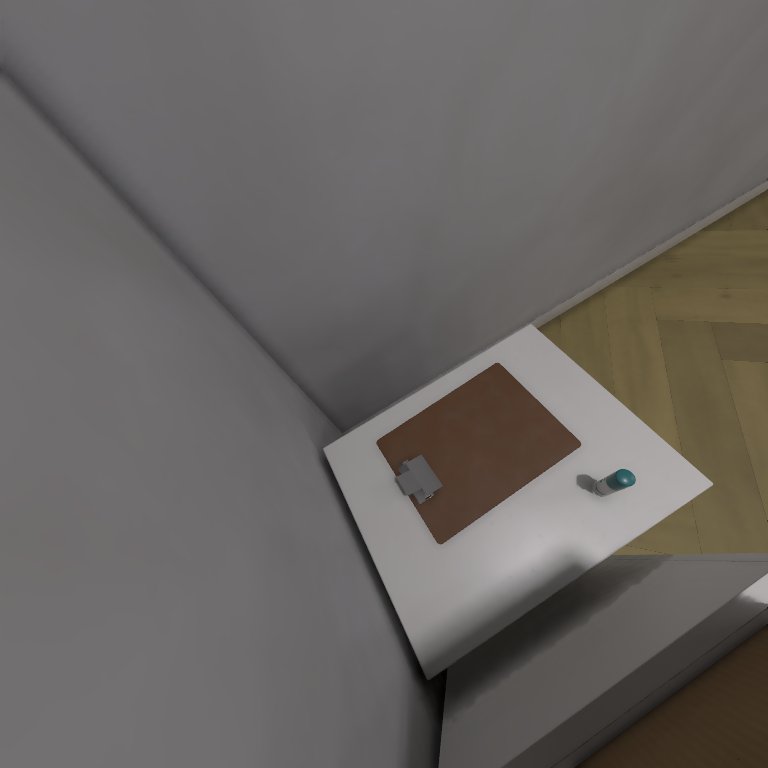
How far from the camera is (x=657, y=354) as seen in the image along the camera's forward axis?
48.53 inches

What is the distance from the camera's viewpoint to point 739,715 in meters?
0.224

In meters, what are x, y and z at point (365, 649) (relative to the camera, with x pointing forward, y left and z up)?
(0.363, 0.021, -0.308)

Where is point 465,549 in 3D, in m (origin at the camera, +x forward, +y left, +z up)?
(0.534, -0.139, -0.282)

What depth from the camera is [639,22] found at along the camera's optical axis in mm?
606

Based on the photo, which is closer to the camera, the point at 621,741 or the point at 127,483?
the point at 127,483

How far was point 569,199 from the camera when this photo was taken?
885 mm

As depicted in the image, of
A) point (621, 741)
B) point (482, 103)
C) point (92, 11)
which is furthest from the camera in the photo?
point (482, 103)

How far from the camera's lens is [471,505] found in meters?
0.562

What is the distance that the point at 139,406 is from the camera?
0.233m

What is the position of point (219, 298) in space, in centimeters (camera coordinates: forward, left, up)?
(60.6, 31.8, 16.5)

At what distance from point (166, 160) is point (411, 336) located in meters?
0.709

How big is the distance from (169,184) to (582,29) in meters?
0.761

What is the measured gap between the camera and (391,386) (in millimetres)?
1176

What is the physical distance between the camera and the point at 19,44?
314 millimetres

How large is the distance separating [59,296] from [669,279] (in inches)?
75.83

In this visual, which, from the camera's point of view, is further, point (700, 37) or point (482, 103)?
point (700, 37)

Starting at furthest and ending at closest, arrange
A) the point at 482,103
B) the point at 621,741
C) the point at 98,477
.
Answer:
the point at 482,103
the point at 621,741
the point at 98,477

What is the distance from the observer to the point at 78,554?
5.57 inches

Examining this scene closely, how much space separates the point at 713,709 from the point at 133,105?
81.9 cm

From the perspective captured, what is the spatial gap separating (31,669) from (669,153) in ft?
5.004

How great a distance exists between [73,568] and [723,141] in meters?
1.794

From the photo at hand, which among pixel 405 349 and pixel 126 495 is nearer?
pixel 126 495
